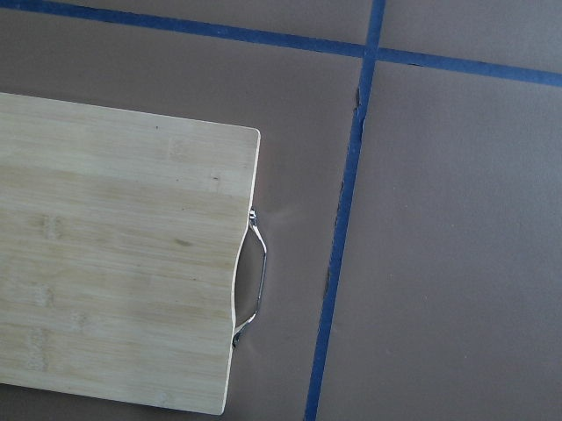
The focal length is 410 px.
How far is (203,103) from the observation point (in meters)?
0.336

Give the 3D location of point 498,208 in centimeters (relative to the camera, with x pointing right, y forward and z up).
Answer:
(18.1, 33.9, 0.1)

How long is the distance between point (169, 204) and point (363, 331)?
195 millimetres

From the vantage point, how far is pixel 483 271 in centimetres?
34.3

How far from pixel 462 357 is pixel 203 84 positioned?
12.56 inches

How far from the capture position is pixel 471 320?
34.6 cm

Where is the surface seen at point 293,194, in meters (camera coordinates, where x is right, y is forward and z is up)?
(0.010, 0.341, 0.013)

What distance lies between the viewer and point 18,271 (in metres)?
0.330

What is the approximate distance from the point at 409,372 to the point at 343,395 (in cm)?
6.0

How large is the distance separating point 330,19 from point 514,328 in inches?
11.89

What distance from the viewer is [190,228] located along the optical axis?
1.081 feet

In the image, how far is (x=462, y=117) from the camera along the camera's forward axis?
33.4 cm

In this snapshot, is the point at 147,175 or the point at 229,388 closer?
the point at 147,175

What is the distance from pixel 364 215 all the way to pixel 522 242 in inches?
5.28

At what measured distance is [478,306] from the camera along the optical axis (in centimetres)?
34.5

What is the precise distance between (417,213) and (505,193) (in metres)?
0.074

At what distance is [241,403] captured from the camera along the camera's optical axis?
13.96 inches

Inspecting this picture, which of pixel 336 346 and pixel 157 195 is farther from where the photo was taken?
pixel 336 346

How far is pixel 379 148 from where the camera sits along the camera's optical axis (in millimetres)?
337

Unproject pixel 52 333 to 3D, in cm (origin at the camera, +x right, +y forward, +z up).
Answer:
(-18.9, 33.3, -10.2)

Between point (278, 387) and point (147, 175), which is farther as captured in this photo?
point (278, 387)
